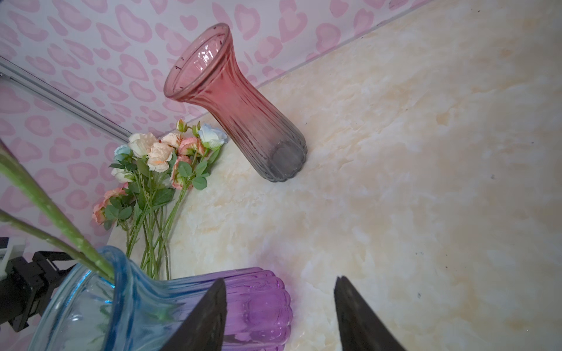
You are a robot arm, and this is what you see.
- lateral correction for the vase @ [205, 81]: left by 7.0 centimeters
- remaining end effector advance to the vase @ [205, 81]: 15.2 centimeters
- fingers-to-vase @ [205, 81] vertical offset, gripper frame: up by 7.9 centimeters
